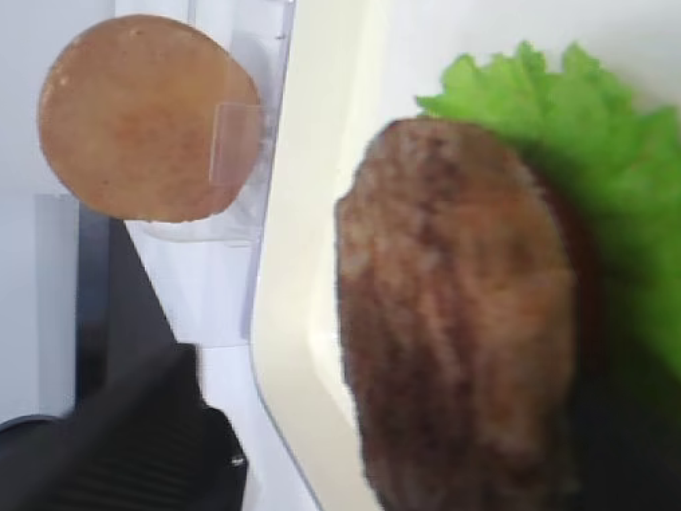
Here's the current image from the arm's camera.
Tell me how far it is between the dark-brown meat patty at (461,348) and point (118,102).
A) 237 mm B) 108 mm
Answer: A
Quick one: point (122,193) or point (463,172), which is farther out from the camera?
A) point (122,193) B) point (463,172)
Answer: A
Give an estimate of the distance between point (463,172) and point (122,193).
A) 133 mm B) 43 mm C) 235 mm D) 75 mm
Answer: C
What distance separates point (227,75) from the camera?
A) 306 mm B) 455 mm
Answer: A
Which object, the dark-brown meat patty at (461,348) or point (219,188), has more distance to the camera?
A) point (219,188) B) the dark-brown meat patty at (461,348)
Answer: A
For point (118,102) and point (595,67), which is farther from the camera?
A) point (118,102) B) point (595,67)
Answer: A
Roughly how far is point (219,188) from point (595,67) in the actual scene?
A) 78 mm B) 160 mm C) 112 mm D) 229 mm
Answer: D
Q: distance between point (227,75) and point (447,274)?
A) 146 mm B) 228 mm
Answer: B
